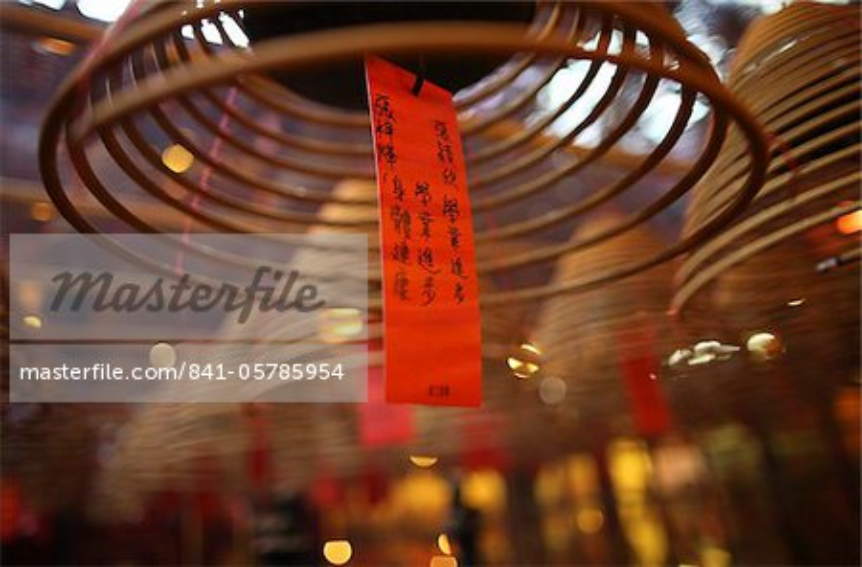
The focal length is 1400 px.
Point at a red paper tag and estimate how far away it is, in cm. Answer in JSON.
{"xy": [424, 244], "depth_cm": 79.7}
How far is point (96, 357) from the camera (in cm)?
115.9
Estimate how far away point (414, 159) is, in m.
0.801
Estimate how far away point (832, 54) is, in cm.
102.8
